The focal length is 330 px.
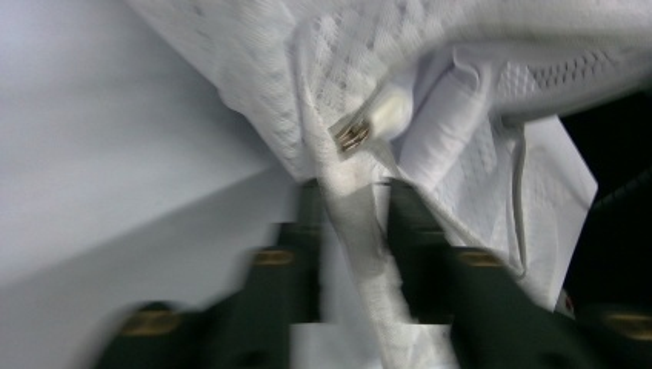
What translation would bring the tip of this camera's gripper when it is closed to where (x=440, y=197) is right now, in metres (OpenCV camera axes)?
(0.055, 0.000, 0.076)

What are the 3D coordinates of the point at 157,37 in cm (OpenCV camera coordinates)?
(-6.2, -5.4, 12.2)

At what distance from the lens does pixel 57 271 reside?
0.087 meters

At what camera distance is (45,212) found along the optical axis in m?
0.089

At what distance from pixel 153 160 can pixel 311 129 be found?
56 mm

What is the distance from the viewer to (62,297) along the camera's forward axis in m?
0.086

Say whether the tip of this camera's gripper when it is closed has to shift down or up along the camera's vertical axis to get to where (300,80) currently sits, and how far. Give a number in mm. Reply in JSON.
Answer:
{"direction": "up", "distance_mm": 35}

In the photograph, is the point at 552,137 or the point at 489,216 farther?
the point at 552,137

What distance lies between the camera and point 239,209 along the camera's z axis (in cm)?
12.0

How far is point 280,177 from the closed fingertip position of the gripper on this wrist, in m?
0.036

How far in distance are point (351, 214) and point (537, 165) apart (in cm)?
25.5

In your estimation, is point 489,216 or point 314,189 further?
point 489,216

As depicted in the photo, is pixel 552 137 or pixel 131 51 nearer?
pixel 131 51

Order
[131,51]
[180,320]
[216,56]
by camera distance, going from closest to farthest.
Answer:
[180,320] → [216,56] → [131,51]

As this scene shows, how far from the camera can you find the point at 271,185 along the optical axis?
13.1 centimetres

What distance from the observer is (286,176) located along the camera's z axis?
133mm

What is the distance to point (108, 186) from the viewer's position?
0.326 ft

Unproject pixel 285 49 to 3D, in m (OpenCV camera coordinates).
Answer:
(-0.011, -0.035, 0.087)

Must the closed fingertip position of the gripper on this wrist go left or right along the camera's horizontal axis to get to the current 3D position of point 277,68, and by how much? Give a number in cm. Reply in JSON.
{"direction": "left", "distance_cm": 2.2}

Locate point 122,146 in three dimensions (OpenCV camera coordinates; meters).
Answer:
(-0.065, -0.012, 0.105)

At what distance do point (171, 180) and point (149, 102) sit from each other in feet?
0.094

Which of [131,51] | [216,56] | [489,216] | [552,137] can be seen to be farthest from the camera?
[552,137]

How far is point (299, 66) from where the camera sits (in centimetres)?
8.9

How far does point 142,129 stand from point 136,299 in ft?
0.175

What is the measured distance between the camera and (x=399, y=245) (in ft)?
0.282

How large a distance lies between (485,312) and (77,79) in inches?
5.00
